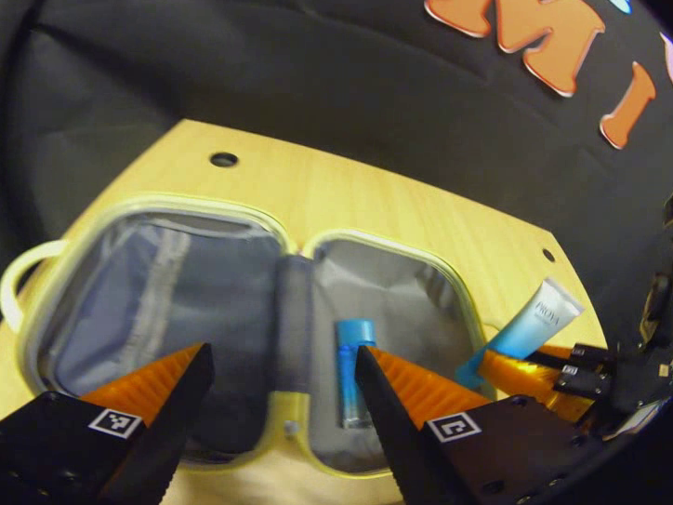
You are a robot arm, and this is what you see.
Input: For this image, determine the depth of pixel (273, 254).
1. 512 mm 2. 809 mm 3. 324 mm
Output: 3
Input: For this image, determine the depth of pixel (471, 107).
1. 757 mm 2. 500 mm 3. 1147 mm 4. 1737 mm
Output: 2
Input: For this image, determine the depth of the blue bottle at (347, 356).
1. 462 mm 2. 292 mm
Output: 2
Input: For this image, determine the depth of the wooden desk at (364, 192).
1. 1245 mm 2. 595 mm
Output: 2
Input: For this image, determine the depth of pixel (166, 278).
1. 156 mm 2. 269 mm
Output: 2
